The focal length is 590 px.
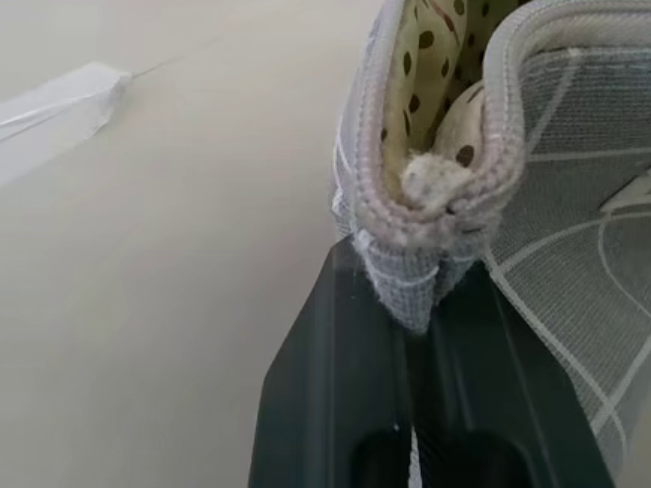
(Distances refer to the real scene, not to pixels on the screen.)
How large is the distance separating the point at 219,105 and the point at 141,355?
5.28 inches

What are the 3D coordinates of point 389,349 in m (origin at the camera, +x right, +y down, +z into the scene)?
(0.007, 0.011, 0.065)

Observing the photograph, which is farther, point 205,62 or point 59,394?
point 205,62

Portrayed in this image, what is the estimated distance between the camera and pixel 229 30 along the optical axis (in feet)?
1.042

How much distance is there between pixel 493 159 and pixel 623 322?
0.312 feet

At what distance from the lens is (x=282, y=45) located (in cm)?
30.1

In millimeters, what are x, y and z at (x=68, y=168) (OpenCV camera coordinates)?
(-95, -28, 217)

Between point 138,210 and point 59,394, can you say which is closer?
point 59,394

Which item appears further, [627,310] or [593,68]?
[627,310]

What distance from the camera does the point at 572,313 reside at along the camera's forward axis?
12.6 centimetres

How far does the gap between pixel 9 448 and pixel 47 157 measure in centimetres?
12.5

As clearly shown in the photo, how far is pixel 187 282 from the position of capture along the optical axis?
170 millimetres

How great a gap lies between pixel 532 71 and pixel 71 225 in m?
0.158

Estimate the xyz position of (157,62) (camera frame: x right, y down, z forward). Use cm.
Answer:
(-8.3, -9.0, 28.6)

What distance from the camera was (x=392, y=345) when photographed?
6.5cm

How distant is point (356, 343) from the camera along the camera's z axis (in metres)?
0.065

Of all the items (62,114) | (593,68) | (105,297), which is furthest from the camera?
(62,114)

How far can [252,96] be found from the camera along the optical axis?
258 mm

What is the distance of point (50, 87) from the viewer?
0.868ft

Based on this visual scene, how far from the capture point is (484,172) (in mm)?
60

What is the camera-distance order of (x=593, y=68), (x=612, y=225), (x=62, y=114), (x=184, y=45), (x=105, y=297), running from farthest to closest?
(x=184, y=45), (x=62, y=114), (x=105, y=297), (x=612, y=225), (x=593, y=68)

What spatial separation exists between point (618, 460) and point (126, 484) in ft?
0.331

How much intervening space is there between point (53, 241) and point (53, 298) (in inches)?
1.06
